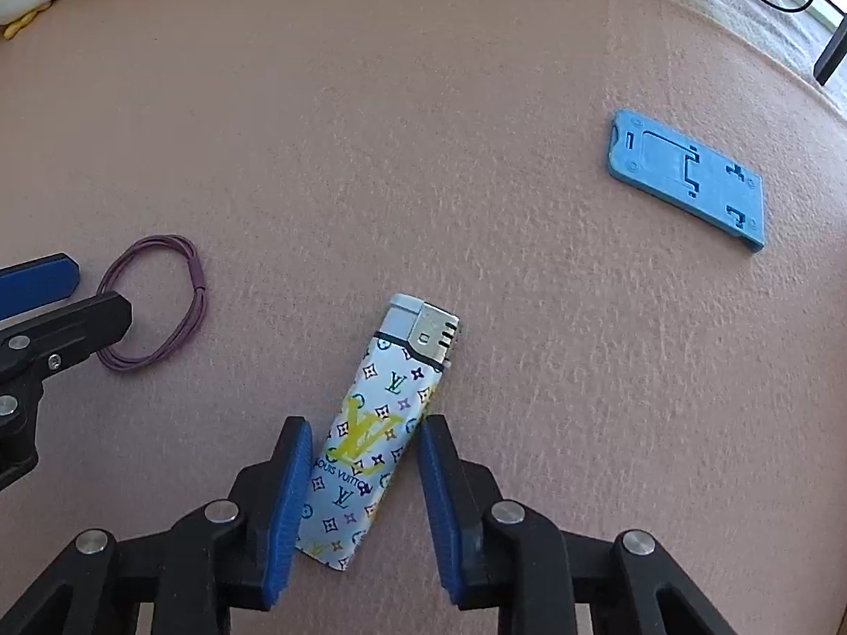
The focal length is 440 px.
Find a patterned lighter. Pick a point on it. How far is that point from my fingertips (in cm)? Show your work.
Where the fingertips would meet: at (366, 438), depth ~ 12.9 cm
Patterned lighter: at (402, 367), depth ~ 12.3 cm
Forward = object depth - fingertip depth = 12.3 - 12.9 = -0.6 cm
Right of the fingertips ~ 1.0 cm
Down from the fingertips ~ -2.2 cm
Distance = sqrt(forward**2 + right**2 + down**2) = sqrt((-0.6)**2 + 1.0**2 + (-2.2)**2) = 2.5 cm
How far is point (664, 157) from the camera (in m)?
0.134
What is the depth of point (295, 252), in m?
0.146
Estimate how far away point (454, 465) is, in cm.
9.5
